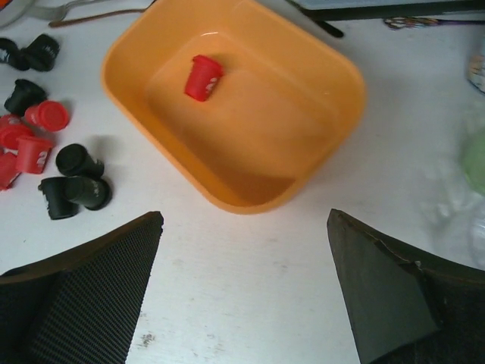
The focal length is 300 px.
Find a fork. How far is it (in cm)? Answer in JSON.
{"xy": [46, 13], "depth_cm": 43.6}
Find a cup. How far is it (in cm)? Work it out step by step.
Location: (208, 71)
Edges: (190, 96), (212, 59)
Span in the image = √((212 − 190)² + (96 − 59)²) = 43 px
Physical span ≈ 4.5 cm
Depth = focal length × physical span ÷ span in the image = 300 × 4.5 ÷ 43 = 31.4 cm
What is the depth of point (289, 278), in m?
0.270
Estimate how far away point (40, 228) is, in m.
0.340
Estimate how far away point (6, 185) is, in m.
0.353
